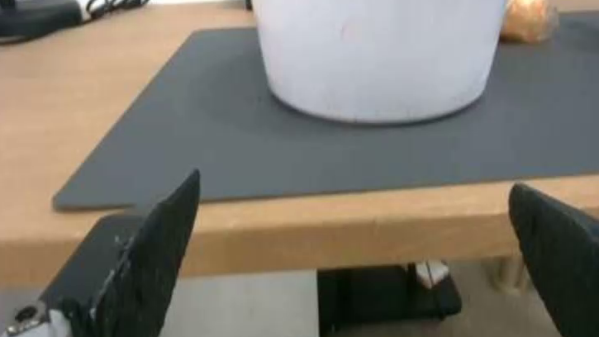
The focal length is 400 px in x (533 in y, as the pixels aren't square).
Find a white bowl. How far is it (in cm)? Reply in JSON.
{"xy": [378, 19], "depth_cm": 26.7}
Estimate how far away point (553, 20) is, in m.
0.469
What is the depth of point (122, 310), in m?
0.086
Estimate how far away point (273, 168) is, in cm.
27.4
